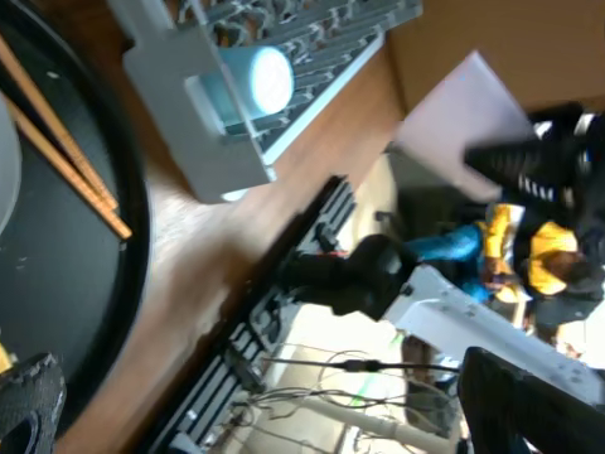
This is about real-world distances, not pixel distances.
Pixel (366,295) and pixel (27,254) are 0.317m apart.
Pixel (449,236) has a depth from the camera of 2.483m.
Relative to the camera, pixel (27,254) sits at a depth of 0.287m.
Seen from the camera, of pixel (518,149) and pixel (366,295) the further one is pixel (366,295).
The image puts pixel (149,119) at a depth of 0.377m.
Given pixel (217,225) and pixel (420,227), the farther one from the lens is pixel (420,227).
